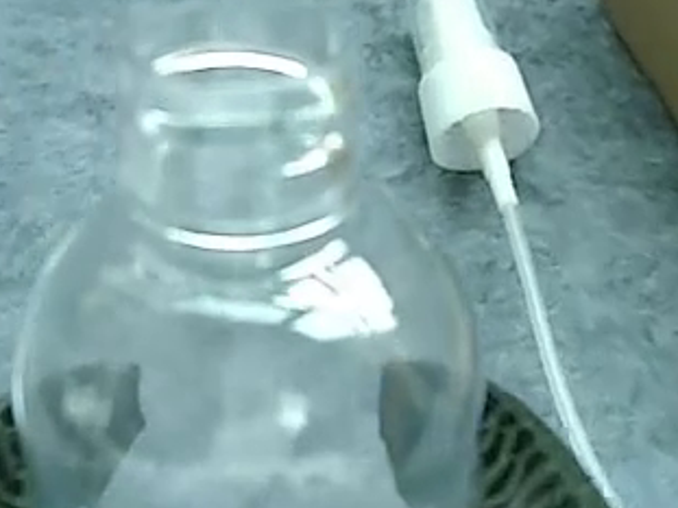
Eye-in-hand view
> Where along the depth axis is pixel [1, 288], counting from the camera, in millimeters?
Approx. 206 mm.
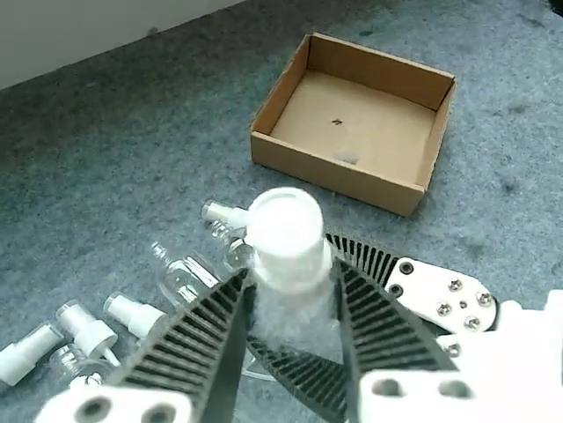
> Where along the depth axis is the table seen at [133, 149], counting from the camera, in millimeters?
Approx. 376 mm.
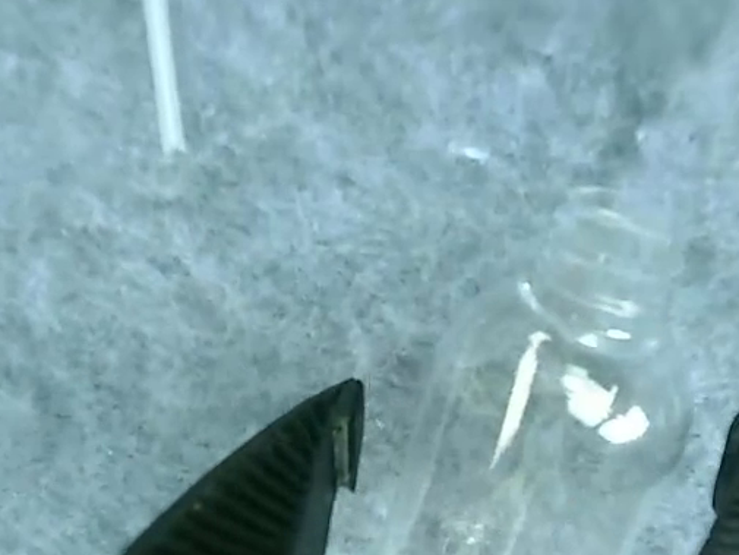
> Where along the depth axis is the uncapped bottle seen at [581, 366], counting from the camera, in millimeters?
Approx. 126 mm.
